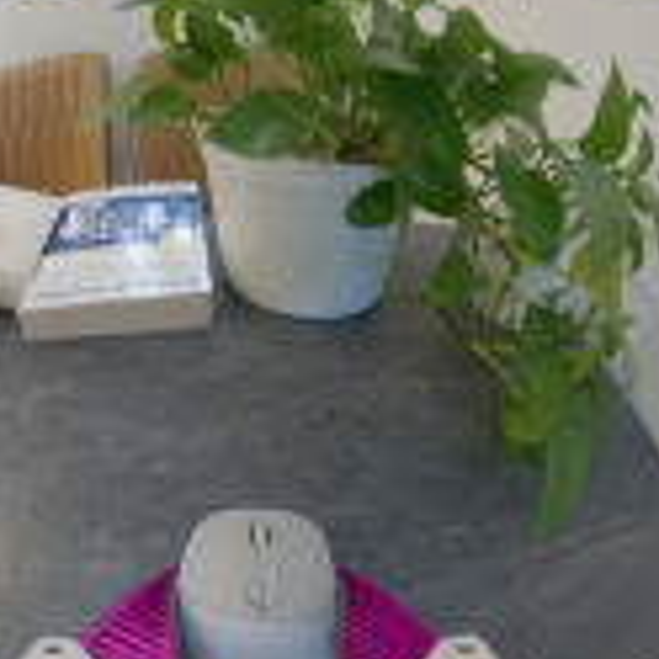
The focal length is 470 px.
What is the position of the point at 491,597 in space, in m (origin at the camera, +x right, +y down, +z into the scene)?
(0.089, 0.131, 0.199)

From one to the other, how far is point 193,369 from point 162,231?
0.143 meters

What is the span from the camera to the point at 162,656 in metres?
0.081

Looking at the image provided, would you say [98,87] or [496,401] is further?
[98,87]

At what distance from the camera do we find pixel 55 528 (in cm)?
18.6

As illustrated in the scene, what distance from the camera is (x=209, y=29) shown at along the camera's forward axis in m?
0.230

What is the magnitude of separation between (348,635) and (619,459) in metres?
0.290

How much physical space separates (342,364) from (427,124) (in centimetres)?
17.2

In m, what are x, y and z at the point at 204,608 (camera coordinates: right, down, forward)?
(-0.030, 0.072, 0.101)

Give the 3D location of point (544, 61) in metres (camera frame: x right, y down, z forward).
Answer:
(0.139, -0.168, 0.223)

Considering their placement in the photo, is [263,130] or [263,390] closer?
[263,130]

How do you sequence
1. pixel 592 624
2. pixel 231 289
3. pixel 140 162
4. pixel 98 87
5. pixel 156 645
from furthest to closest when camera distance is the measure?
pixel 98 87
pixel 140 162
pixel 231 289
pixel 592 624
pixel 156 645

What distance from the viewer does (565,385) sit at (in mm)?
238

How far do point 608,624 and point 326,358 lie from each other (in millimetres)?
257

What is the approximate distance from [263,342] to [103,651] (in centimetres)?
24.9

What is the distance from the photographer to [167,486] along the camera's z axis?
22.0 cm

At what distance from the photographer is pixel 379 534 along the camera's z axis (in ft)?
0.723

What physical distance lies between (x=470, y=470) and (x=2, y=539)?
0.870 feet

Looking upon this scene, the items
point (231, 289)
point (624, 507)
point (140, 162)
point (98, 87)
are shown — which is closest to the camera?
point (624, 507)

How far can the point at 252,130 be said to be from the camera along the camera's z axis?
0.190 meters

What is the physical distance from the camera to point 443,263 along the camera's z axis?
269 mm

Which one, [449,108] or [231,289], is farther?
[231,289]

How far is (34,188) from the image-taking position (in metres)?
0.987
